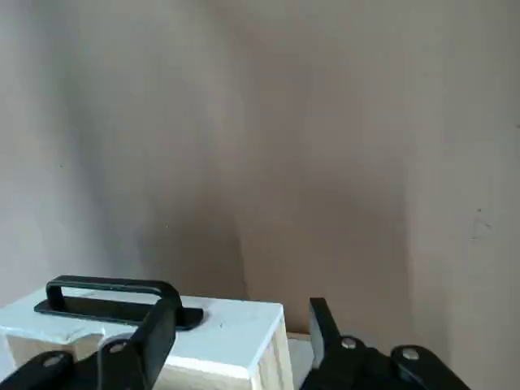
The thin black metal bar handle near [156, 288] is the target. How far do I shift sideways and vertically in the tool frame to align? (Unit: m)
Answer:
To line the gripper up with the thin black metal bar handle near [156, 288] in its own frame, it should move 0.084 m left and 0.040 m down.
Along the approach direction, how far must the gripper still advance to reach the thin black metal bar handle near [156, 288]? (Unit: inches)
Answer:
The thin black metal bar handle near [156, 288] lies ahead of the gripper tips, along the gripper axis, by 4.6 in.
